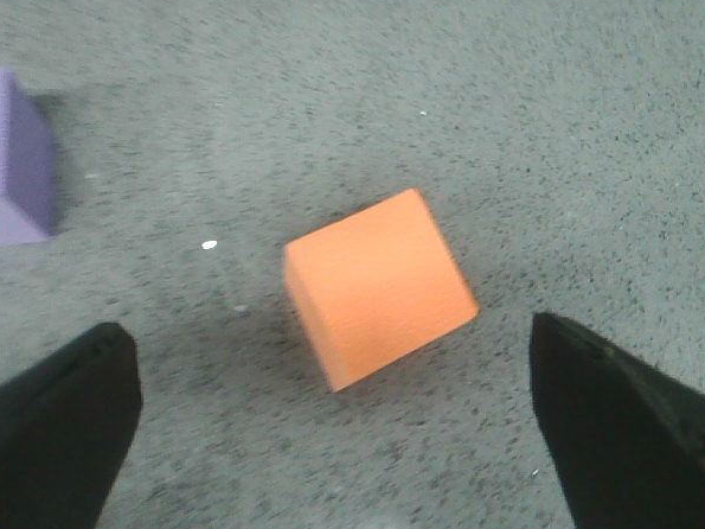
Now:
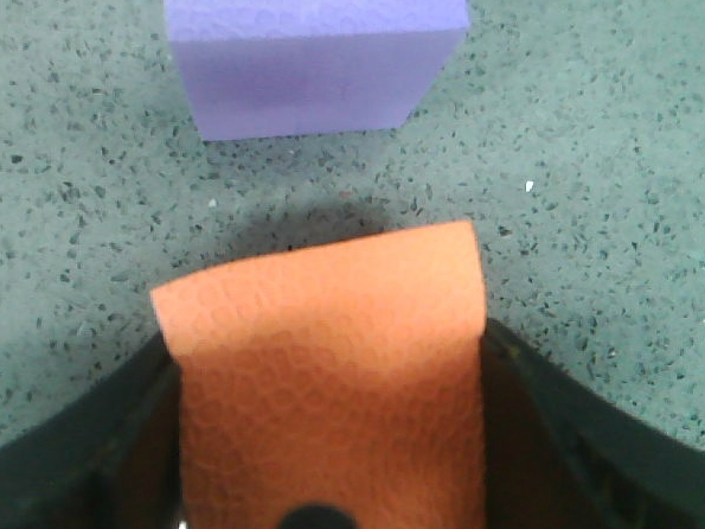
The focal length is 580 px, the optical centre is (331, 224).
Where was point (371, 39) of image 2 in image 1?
out of view
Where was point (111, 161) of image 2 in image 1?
out of view
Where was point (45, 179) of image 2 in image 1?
out of view
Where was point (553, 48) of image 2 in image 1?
[163, 184]
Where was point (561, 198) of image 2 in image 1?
[156, 277]
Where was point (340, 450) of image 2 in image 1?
out of view
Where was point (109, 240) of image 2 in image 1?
out of view
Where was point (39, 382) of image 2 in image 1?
out of view
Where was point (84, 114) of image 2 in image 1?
out of view
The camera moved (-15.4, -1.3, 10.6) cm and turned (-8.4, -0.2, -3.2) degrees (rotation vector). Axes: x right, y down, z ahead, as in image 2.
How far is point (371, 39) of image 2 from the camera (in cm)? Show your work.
Same point in image 1: out of view, so can't triangulate
Depth by eye ≈ 11.8 cm
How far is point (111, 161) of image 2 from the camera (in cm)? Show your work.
Same point in image 1: out of view, so can't triangulate
Depth by eye ≈ 16.5 cm
